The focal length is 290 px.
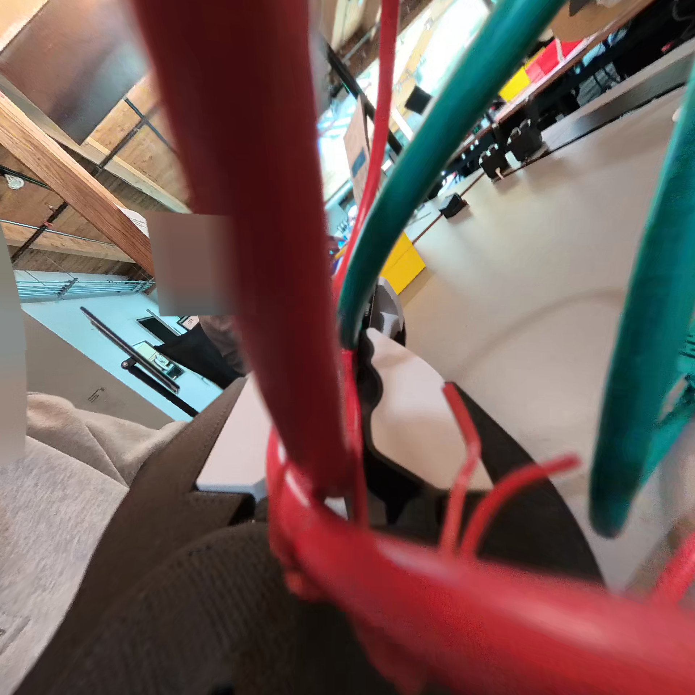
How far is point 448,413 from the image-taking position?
0.276 ft

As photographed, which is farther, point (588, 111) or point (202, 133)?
point (588, 111)

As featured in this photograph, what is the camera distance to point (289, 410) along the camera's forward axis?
0.169 feet

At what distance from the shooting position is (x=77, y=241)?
3.99 metres

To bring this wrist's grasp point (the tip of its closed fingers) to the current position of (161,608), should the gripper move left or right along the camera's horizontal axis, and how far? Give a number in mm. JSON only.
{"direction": "left", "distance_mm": 27}

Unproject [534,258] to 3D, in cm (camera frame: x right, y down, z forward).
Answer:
(19.5, -9.3, 30.4)

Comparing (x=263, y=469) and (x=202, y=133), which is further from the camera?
(x=263, y=469)

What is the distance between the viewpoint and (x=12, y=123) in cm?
154.2

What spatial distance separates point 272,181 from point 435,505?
66mm

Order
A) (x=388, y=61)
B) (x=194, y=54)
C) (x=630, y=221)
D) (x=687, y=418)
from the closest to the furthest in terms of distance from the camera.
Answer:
1. (x=194, y=54)
2. (x=388, y=61)
3. (x=687, y=418)
4. (x=630, y=221)

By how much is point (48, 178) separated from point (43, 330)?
2693mm

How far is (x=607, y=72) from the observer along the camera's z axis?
5.179 ft

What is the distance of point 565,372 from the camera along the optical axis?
181 mm

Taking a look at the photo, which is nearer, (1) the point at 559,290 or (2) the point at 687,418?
(2) the point at 687,418

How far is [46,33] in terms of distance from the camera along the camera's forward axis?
5.412ft

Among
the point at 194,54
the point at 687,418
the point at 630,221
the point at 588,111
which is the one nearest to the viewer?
the point at 194,54

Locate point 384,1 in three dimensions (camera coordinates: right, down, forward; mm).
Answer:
(10, -95, 80)

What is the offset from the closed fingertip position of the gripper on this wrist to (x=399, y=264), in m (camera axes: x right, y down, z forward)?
(0.098, -0.151, 0.408)

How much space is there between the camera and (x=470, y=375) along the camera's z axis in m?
0.24

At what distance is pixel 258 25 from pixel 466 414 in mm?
87

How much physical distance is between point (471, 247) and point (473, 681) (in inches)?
20.13

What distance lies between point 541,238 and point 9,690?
1.685 feet

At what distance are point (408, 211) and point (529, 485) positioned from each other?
0.220ft

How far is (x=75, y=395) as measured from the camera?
3.60m

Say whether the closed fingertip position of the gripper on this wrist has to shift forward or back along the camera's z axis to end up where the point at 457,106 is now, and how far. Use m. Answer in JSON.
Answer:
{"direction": "back", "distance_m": 0.095}

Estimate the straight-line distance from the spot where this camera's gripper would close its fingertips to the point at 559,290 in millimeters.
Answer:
201

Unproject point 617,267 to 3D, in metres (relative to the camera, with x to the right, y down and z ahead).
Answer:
(0.196, -0.058, 0.212)
